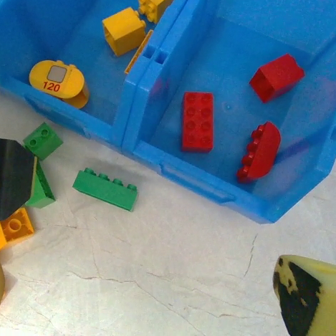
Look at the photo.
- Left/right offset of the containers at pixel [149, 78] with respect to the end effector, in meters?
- It comes to 0.011 meters right.
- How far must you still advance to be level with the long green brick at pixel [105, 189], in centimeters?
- 17.3 centimeters from the fingertips.
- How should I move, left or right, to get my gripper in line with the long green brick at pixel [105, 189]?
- Going by the photo, left.
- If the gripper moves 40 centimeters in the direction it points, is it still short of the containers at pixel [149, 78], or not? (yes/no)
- No
